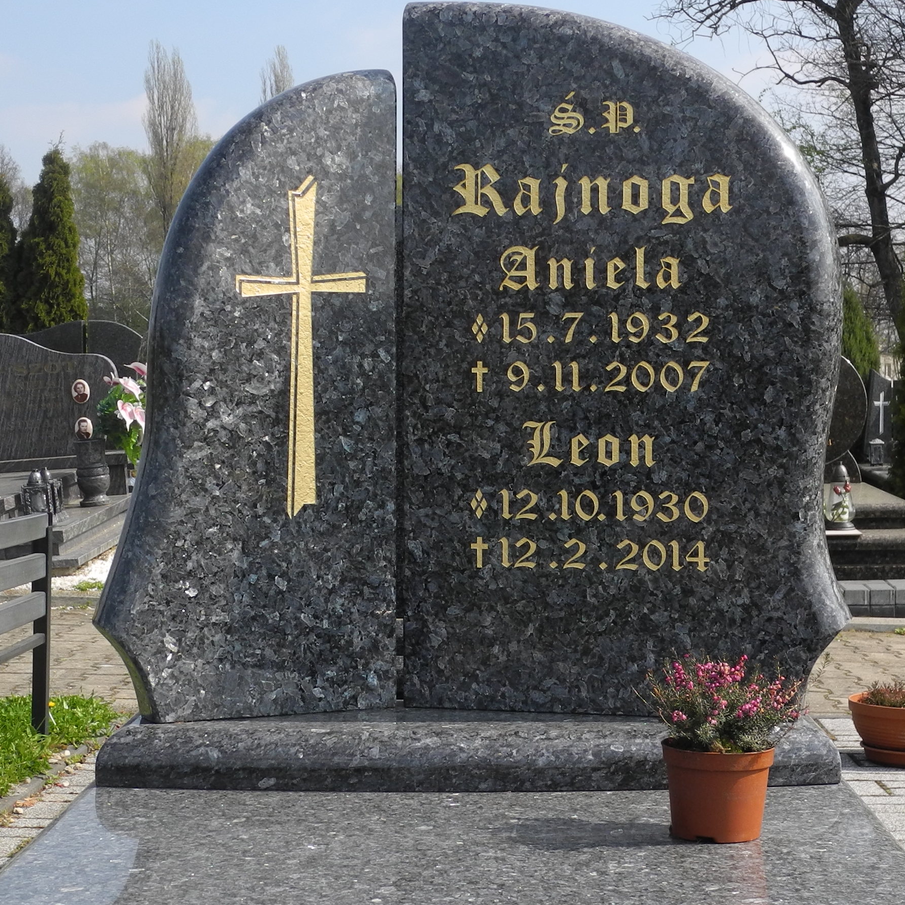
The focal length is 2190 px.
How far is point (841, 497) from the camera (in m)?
9.525
